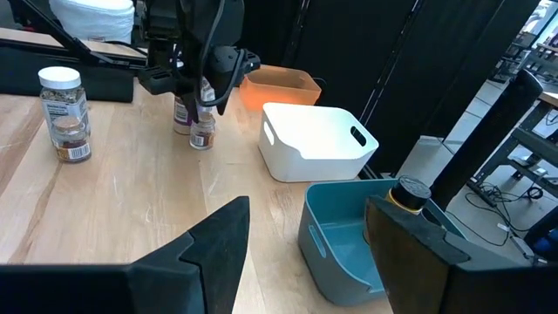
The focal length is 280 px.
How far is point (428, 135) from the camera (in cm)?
278.0
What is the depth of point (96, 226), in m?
0.334
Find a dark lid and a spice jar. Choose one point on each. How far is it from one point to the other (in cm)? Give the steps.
Dark lid: at (411, 193), depth ≈ 35.7 cm
Spice jar: at (71, 136), depth ≈ 37.0 cm
Offset across the image ≈ 44.9 cm
Depth offset = 37.0 - 35.7 = 1.3 cm
Straight-line distance = √(offset across the image² + depth offset²) = √(44.9² + 1.3²) = 44.9 cm
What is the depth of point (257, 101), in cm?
64.4
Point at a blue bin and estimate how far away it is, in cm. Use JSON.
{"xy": [337, 278], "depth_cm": 29.9}
